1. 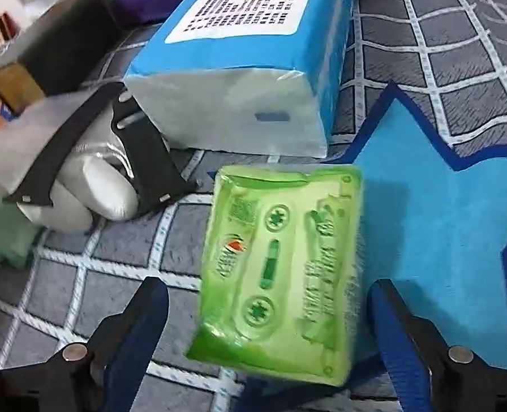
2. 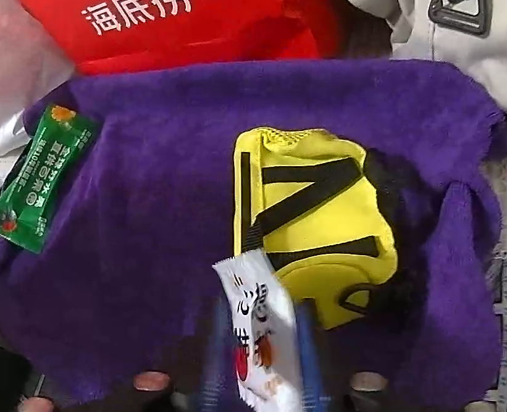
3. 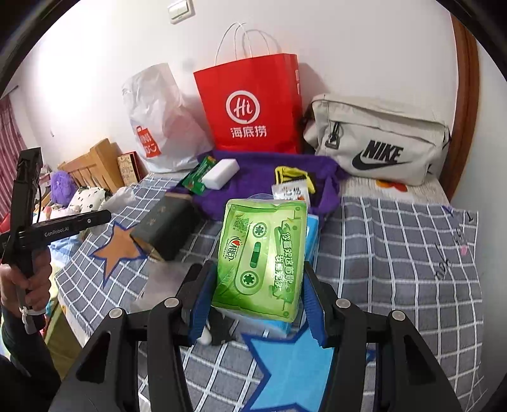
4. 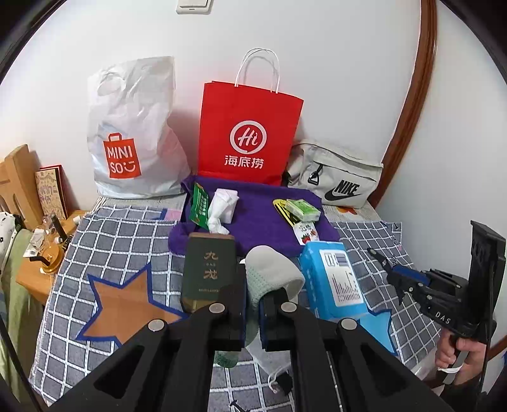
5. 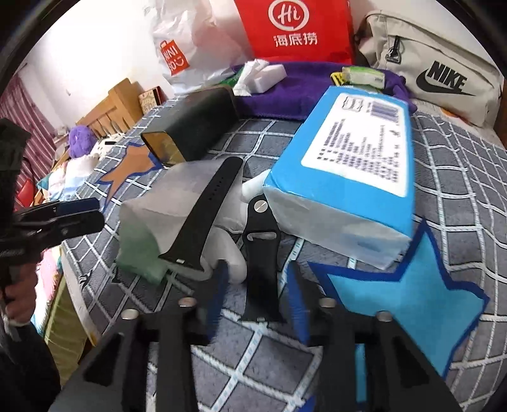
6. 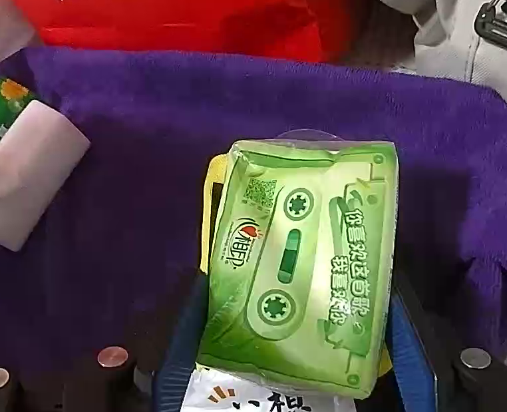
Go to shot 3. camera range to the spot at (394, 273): 225 mm
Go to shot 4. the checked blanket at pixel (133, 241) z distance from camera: 335 mm
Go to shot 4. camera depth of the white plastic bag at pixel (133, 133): 291 mm
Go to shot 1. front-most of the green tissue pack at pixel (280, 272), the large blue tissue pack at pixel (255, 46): The green tissue pack
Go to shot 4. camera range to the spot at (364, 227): 530 mm
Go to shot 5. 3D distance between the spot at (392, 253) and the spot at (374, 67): 409 mm
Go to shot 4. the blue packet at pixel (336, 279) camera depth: 297 mm
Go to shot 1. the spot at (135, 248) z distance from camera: 158 mm
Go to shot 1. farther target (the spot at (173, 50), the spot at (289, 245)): The spot at (173, 50)
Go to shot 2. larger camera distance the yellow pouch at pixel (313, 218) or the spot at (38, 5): The spot at (38, 5)
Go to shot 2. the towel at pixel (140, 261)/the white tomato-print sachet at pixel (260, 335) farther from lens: The towel
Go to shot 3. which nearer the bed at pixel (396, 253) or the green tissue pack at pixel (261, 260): The green tissue pack
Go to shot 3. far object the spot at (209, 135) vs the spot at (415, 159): The spot at (209, 135)
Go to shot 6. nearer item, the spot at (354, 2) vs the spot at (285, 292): The spot at (285, 292)
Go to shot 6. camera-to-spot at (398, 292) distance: 98 mm
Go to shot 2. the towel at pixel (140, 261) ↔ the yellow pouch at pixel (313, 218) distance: 107 mm
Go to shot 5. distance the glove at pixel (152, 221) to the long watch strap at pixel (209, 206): 46 mm
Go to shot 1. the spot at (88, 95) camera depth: 220 mm
